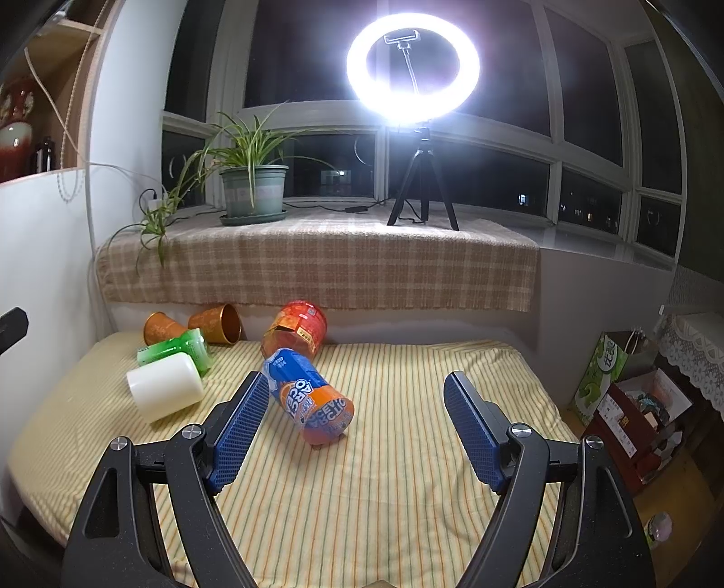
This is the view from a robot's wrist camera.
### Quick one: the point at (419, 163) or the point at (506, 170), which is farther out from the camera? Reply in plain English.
The point at (506, 170) is further.

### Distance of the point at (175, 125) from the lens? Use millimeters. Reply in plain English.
640 millimetres from the camera.

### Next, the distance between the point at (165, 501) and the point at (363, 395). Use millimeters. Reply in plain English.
Estimated: 280 millimetres.

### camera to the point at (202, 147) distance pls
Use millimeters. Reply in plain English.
Looks like 918 millimetres.

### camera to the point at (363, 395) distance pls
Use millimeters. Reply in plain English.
Roughly 354 millimetres from the viewpoint.

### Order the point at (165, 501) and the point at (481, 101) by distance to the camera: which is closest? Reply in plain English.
The point at (165, 501) is closest.

